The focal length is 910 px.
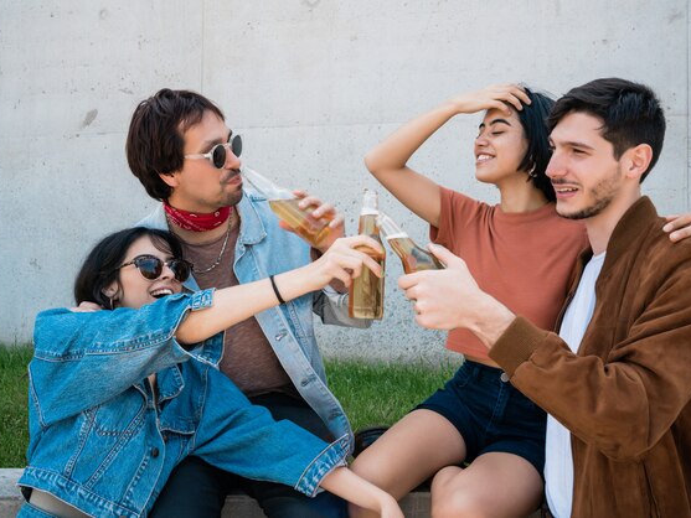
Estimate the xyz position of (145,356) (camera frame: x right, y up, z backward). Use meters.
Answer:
(-0.54, -0.26, -2.46)

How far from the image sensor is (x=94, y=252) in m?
2.80

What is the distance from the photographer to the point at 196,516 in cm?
265

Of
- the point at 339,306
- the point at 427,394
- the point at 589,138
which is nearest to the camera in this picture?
the point at 589,138

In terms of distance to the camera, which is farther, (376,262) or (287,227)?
(287,227)

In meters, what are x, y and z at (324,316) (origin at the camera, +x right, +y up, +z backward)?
(-0.08, -0.21, -3.27)

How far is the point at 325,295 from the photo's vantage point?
3209mm

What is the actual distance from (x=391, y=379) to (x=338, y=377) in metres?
0.32

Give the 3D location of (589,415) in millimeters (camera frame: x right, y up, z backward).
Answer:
(550, -353, -2040)

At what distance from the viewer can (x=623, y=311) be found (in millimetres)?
2315

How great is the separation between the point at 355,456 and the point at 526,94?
138 cm

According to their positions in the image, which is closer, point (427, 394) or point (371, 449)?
point (371, 449)

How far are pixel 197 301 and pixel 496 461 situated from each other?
39.2 inches

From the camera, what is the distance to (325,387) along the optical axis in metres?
3.08

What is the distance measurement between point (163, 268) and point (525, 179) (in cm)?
124

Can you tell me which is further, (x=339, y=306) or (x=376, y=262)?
(x=339, y=306)

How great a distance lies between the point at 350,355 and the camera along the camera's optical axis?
20.8 feet

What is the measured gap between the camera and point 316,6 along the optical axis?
6.27 meters

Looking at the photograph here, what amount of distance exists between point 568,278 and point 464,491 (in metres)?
0.77

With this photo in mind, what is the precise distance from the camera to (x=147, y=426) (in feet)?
8.78

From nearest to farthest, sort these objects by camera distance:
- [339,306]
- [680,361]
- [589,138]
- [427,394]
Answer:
[680,361]
[589,138]
[339,306]
[427,394]

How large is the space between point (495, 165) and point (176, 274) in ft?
3.64

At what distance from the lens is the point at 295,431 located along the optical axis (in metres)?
2.76
